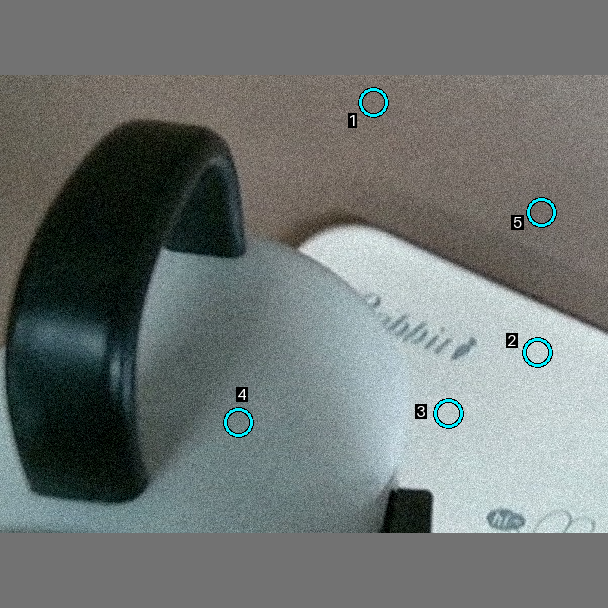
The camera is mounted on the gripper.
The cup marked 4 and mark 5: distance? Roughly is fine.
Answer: 307 mm
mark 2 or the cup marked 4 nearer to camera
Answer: Looks like the cup marked 4.
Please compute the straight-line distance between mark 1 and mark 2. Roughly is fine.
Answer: Estimated: 169 mm.
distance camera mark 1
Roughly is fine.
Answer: Approximately 360 mm.
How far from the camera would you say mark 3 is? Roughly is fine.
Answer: 441 mm.
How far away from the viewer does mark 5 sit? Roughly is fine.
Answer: 391 mm or so.
